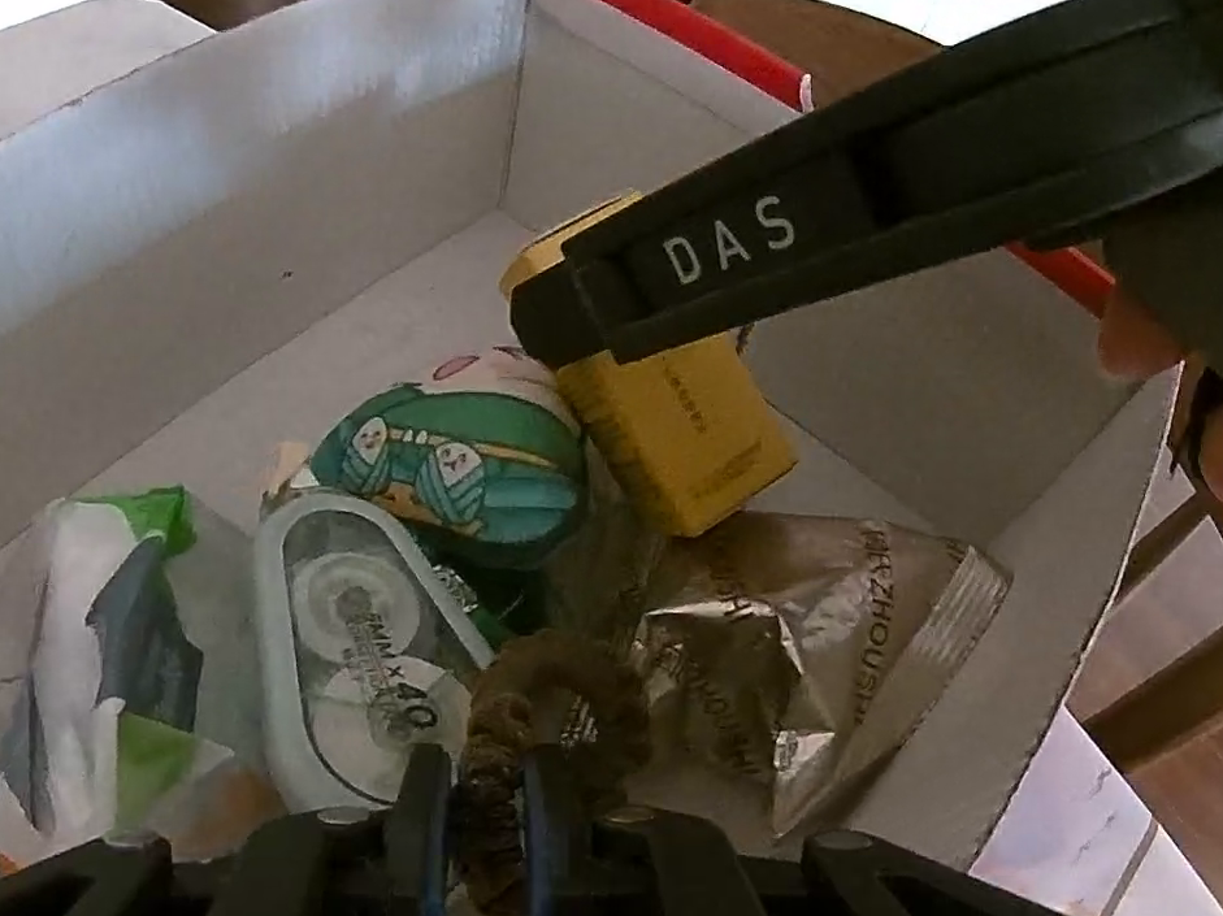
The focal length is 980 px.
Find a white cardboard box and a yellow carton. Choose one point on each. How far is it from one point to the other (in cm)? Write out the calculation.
White cardboard box: at (182, 270), depth ≈ 23.7 cm
Yellow carton: at (688, 435), depth ≈ 19.8 cm
Gap in the image plane ≈ 12.9 cm
Depth gap = 23.7 − 19.8 = 3.9 cm
Straight-line distance = √(gap in the image plane² + depth gap²) = √(12.9² + 3.9²) = 13.5 cm
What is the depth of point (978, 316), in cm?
21.9
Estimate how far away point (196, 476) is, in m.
0.261
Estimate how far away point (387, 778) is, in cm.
17.6
